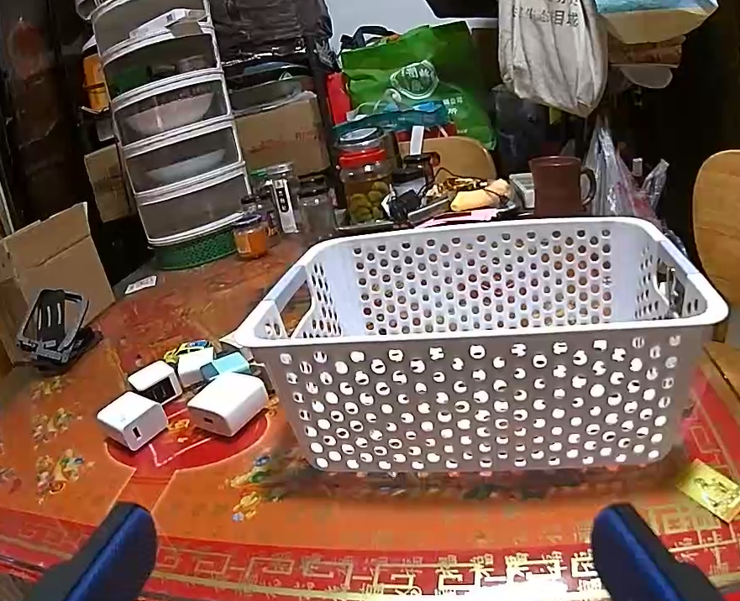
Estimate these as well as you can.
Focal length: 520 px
### depth from camera for the point at [86, 580]
Write numbers in words.
three inches

### depth from camera for the point at [95, 450]
Write numbers in words.
eighteen inches

### depth from camera for the point at [642, 191]
Write numbers in words.
forty-one inches

### depth from camera for the point at [358, 514]
Write numbers in words.
thirteen inches

### depth from camera for the point at [673, 121]
Write numbers in words.
forty-four inches

